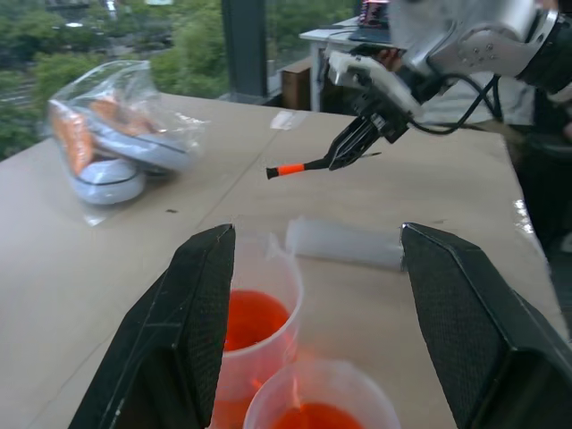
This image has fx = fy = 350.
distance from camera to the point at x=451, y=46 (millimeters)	313
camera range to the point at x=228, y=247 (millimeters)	93
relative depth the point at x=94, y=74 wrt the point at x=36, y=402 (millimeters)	301
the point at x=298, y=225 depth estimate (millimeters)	398
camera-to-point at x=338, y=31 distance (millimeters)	1281
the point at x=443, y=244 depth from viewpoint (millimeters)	75
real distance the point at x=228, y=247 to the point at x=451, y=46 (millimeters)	314
